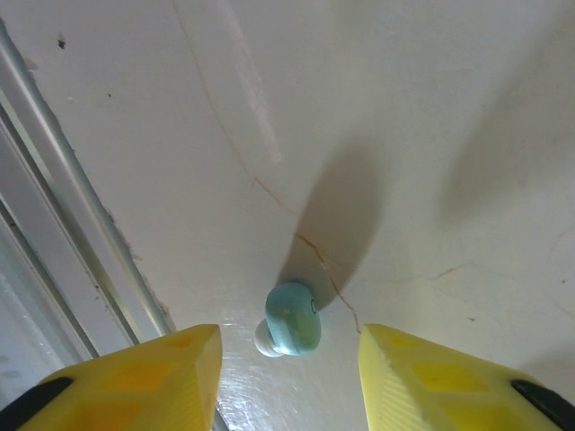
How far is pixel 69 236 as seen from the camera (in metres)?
0.12

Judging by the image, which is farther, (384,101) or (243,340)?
(243,340)

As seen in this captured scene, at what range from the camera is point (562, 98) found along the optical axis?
0.227 ft

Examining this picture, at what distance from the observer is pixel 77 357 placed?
155mm

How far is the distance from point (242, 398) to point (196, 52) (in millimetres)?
121

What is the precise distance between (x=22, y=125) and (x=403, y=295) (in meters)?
0.13

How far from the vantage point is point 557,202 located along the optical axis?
0.08m

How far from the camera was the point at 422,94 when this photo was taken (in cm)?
7.6

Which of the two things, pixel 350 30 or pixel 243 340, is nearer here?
pixel 350 30

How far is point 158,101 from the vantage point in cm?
9.5

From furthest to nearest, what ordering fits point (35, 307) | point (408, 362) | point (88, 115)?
point (35, 307)
point (88, 115)
point (408, 362)

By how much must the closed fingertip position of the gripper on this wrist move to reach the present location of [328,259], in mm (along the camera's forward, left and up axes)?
(5, -11, 21)

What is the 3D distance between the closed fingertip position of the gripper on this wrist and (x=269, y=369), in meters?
0.04

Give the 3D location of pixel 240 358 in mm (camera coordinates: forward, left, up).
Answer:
(126, 16, -51)

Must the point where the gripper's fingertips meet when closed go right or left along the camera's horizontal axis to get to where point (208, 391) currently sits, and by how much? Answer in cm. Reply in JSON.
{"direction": "left", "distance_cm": 1.9}

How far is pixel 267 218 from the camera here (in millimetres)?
100

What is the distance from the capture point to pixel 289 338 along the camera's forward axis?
0.10m

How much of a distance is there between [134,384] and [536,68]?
0.337ft

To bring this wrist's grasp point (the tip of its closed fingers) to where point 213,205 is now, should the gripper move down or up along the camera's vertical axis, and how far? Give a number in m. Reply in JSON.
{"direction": "up", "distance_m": 0.037}

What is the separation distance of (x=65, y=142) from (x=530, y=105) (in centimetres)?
12.5

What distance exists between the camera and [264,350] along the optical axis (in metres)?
0.11

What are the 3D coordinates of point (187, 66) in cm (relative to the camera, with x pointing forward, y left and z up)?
(8.9, 2.5, 3.8)

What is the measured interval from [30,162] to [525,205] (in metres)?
0.14

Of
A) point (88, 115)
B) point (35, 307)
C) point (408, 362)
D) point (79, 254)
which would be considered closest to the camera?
point (408, 362)

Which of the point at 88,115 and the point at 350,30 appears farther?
the point at 88,115

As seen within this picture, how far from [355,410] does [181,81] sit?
117 mm

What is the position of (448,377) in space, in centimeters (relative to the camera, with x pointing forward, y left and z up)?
(7.1, -3.3, -3.3)
